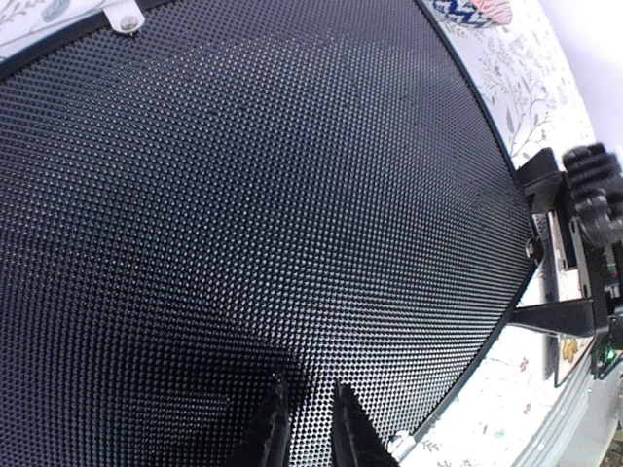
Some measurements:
Work out how far the dimpled lid @ (243, 195) is from the camera's viewpoint.
A) 44.8 cm
B) 9.7 cm
C) 20.8 cm
Answer: B
Please tell me the depth of point (363, 62) as seen from the camera.
A) 12.3 cm
B) 50.6 cm
C) 24.9 cm
Answer: A
Checking: how far is point (220, 349) from my camera right now?
A) 4.5 cm
B) 8.9 cm
C) 6.3 cm
D) 3.2 cm
Answer: B
What is the distance between the camera and point (311, 422)?
A) 21.4 cm
B) 4.4 cm
C) 9.7 cm
D) 46.9 cm
Answer: C
Ranking point (300, 165) and point (62, 215) by distance from the camera, which comes out farther?
A) point (300, 165)
B) point (62, 215)
Answer: A
Can you tell how far point (66, 451) is from the camera?
A) 6.4 cm
B) 4.5 cm
Answer: A
what depth is point (312, 301) at
A) 10.3 cm
B) 20.9 cm
C) 5.1 cm
Answer: A
